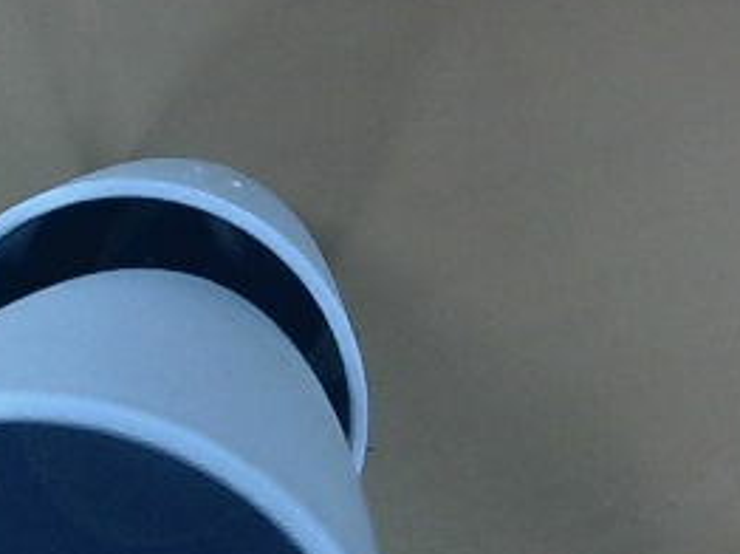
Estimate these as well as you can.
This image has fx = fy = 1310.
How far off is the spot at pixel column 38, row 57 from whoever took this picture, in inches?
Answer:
12.0
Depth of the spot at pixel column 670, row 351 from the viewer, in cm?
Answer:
32.5
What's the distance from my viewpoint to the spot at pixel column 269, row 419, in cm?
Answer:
15.7
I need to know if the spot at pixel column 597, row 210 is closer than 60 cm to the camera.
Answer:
yes
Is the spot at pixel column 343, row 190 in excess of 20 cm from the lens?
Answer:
yes
